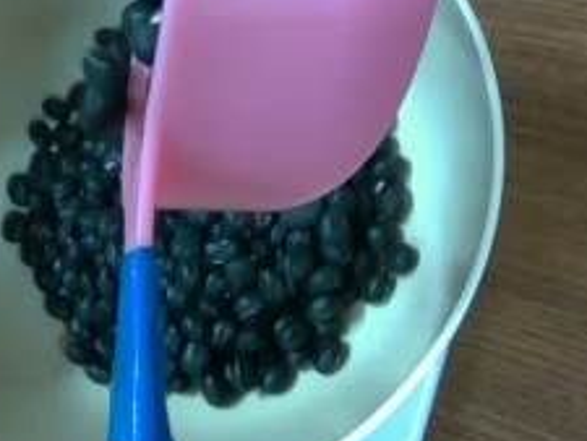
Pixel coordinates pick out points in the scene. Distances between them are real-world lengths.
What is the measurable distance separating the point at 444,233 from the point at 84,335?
111mm

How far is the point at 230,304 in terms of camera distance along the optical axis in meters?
0.249

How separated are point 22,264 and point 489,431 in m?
0.157

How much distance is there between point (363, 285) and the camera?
248 millimetres

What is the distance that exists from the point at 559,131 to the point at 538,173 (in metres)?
0.015

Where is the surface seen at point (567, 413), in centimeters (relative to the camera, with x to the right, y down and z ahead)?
(8.1, 5.8, 27.4)

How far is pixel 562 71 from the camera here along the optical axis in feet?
0.951

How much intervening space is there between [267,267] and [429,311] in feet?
0.167

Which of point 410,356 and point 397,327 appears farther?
point 397,327

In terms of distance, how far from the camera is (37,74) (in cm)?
26.7

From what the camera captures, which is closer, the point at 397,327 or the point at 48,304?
the point at 397,327

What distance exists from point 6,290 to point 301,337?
0.306 ft

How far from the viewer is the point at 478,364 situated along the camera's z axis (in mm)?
281

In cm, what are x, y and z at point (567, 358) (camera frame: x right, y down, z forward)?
(8.2, 4.2, 27.6)

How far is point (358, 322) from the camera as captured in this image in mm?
249

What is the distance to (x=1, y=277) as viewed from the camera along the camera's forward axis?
0.850 ft

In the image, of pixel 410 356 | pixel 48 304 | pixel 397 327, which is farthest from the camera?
pixel 48 304

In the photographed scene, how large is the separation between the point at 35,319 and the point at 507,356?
0.488 ft

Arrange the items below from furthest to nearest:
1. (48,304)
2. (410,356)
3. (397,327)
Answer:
(48,304) > (397,327) > (410,356)

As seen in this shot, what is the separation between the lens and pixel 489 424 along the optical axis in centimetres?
27.8

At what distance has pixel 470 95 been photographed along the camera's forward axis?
204 millimetres

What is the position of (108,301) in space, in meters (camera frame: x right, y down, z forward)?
(-0.056, 0.024, 0.251)
